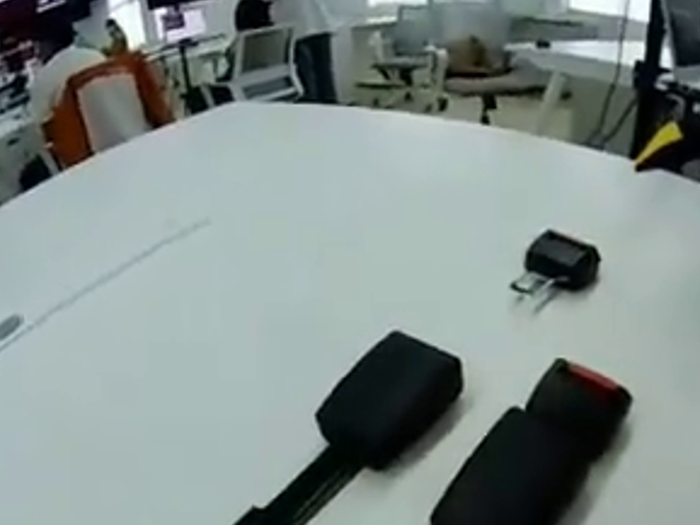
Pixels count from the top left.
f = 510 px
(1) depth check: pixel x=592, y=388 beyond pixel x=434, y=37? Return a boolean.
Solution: False
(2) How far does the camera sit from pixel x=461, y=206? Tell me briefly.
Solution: 19.5 in, roughly.
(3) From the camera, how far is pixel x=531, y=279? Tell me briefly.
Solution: About 14.6 in from the camera.
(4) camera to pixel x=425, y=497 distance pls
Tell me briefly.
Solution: Maybe 8.6 in.
